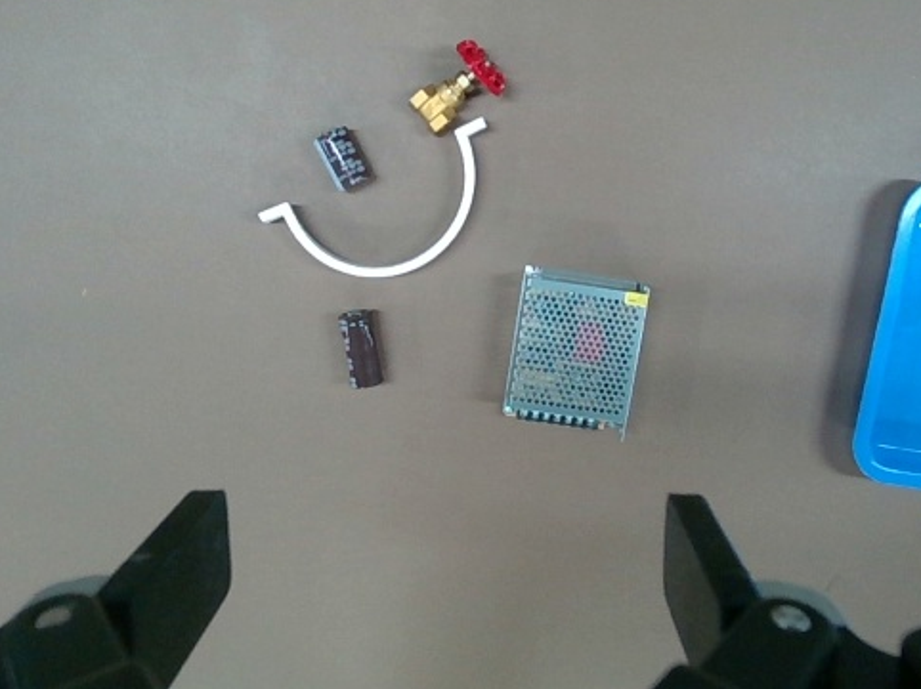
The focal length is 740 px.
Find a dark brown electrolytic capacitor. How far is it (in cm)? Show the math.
Pixel: (358, 323)
Opposite edges: (356, 310), (365, 385)
Size in pixels = √((365 − 356)² + (385 − 310)²) = 76 px
Actual size ≈ 6.3 cm
Distance from the camera = focal length × actual size ÷ size in pixels = 740 × 6.3 ÷ 76 = 61.3 cm
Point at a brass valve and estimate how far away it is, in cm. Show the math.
Pixel: (438, 102)
Opposite edges: (423, 119), (489, 61)
Size in pixels = √((489 − 423)² + (119 − 61)²) = 88 px
Actual size ≈ 7.0 cm
Distance from the camera = focal length × actual size ÷ size in pixels = 740 × 7.0 ÷ 88 = 58.9 cm
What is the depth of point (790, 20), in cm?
62.1
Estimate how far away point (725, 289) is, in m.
0.639
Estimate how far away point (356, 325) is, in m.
0.609
